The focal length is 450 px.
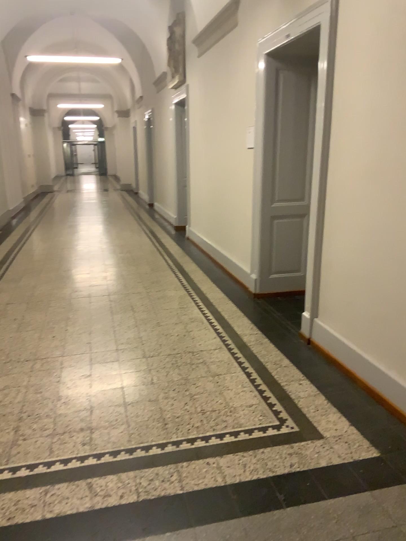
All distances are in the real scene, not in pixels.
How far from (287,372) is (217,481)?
117cm

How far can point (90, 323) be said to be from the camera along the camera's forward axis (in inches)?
156

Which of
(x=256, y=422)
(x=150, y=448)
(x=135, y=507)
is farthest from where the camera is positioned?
(x=256, y=422)

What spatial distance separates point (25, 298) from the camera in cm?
462

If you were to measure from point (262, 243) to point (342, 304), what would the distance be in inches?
57.8

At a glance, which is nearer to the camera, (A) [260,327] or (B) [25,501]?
(B) [25,501]

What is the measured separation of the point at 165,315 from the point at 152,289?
72cm

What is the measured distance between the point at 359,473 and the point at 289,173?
3.03 metres

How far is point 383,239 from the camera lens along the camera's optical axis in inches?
105

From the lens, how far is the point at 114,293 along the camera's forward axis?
4699 millimetres

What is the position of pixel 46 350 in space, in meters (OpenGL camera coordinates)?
(-1.20, -0.66, -3.44)

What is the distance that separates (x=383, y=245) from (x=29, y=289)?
371 centimetres

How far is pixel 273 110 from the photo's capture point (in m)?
4.23

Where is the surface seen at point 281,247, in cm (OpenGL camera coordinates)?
(82, 18, -462)

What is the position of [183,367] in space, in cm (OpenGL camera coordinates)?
(-13, -73, -317)

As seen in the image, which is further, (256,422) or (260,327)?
(260,327)

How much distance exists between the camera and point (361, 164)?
2842 mm

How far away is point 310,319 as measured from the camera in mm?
3553

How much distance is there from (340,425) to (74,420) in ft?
4.90

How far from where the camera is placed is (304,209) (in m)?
4.64

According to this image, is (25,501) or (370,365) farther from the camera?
(370,365)

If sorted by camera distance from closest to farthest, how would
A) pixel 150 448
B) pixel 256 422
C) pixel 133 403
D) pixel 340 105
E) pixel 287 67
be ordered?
1. pixel 150 448
2. pixel 256 422
3. pixel 133 403
4. pixel 340 105
5. pixel 287 67

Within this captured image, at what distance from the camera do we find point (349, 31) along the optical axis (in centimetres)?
287
